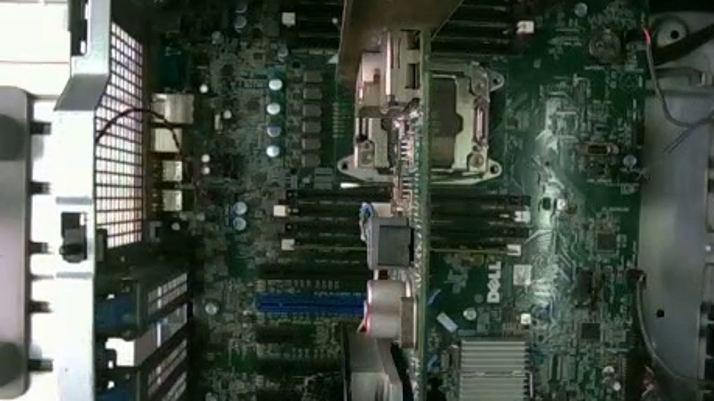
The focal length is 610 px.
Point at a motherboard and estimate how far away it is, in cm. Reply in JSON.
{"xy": [512, 170], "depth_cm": 38.8}
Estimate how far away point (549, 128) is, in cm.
38.7
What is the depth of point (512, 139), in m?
0.39
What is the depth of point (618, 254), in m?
0.39
